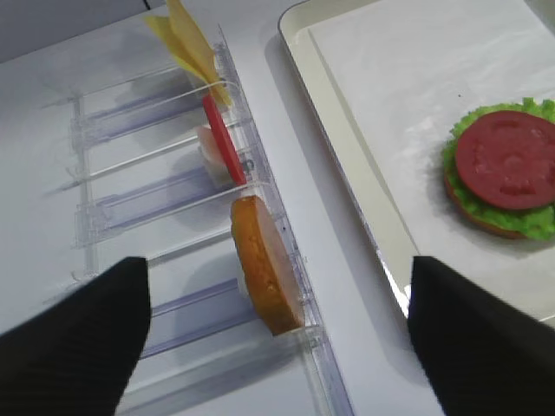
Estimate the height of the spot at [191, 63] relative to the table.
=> 6.7 cm.
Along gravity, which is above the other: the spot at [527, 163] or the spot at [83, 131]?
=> The spot at [527, 163].
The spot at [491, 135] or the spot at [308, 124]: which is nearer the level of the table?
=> The spot at [308, 124].
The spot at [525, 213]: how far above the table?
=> 2.4 cm.
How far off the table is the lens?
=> 32.8 cm.
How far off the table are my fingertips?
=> 20.9 cm.
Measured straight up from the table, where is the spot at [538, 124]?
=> 3.3 cm.
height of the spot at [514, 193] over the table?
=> 3.1 cm.
